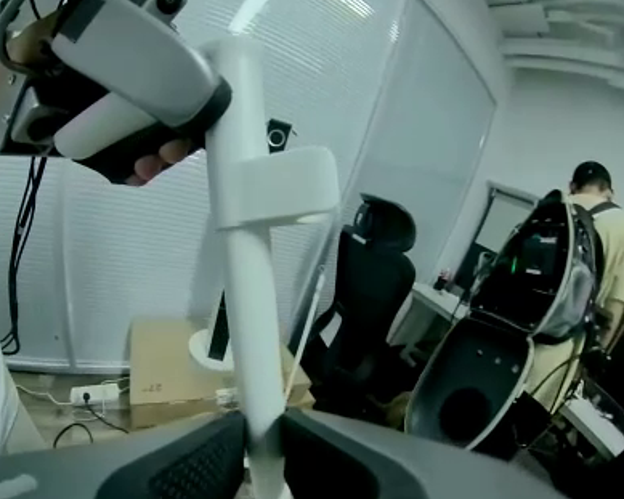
In camera coordinates, the pole seen at column 252, row 281 has a depth of 3.8 inches.
In camera coordinates, the surface at column 417, row 361 has a depth of 37.7 inches.
In camera coordinates, the surface at column 79, row 196 has a depth of 25.5 inches.
In camera coordinates, the surface at column 162, row 141 has a depth of 4.3 inches.
In camera coordinates, the surface at column 310, row 206 has a depth of 3.5 inches.
In camera coordinates, the surface at column 409, row 175 has a depth of 59.0 inches.
Judging by eye, the surface at column 459, row 156 is 67.3 inches from the camera.
